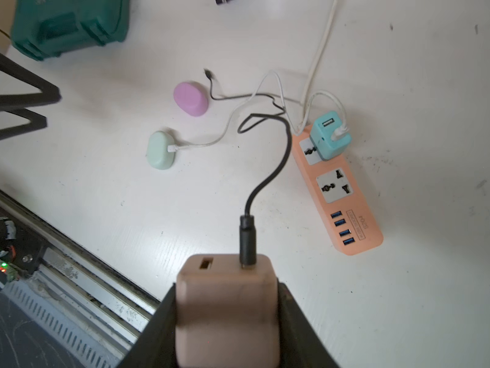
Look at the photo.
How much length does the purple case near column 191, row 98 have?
2.4 inches
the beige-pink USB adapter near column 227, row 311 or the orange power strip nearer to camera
The beige-pink USB adapter
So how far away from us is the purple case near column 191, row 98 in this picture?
13.3 inches
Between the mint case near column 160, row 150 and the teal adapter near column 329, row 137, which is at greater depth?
The mint case
